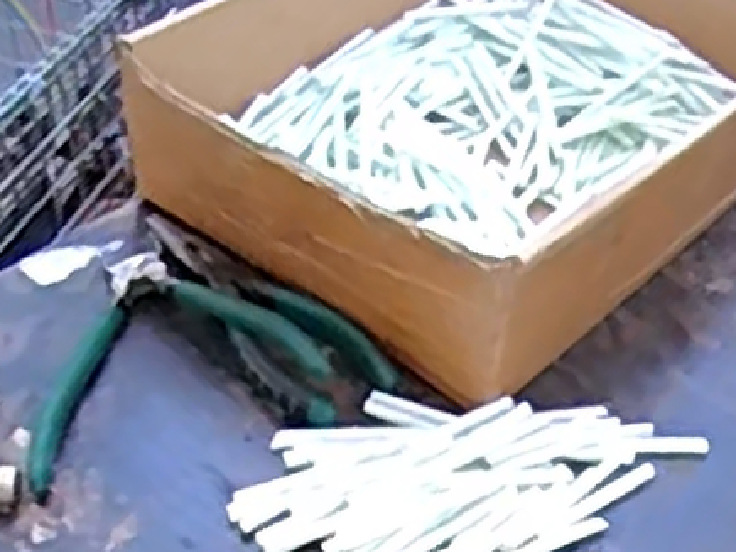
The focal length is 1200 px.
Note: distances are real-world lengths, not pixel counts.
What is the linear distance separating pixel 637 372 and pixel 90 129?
2.604 feet

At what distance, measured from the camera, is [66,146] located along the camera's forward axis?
1171 millimetres

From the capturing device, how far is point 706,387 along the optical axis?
552mm

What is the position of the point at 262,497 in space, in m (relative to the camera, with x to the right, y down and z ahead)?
(-0.041, 0.088, 0.486)

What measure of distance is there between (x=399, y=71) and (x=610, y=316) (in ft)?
0.657

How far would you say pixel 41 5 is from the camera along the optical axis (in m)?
1.342

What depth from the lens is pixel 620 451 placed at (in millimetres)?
512

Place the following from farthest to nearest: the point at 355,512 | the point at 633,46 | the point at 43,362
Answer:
the point at 633,46, the point at 43,362, the point at 355,512

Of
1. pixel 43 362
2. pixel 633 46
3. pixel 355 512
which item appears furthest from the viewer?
pixel 633 46

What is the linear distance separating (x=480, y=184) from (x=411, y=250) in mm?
157

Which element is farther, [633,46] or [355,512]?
[633,46]

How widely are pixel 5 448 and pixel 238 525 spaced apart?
4.18 inches

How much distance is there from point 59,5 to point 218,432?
93.4 cm

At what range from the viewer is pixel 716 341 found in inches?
22.75

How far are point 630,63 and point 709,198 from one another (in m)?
0.132

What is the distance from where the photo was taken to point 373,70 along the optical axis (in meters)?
0.683

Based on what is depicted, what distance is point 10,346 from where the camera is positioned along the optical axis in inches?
21.69

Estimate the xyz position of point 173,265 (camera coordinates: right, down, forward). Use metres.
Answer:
(-0.092, -0.005, 0.582)

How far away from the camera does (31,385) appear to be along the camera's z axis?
1.757 ft

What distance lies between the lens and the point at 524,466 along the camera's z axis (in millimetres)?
495

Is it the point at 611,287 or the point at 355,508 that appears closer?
the point at 355,508

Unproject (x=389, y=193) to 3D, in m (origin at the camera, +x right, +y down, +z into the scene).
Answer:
(0.011, -0.043, 0.624)

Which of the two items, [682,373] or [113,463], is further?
[682,373]
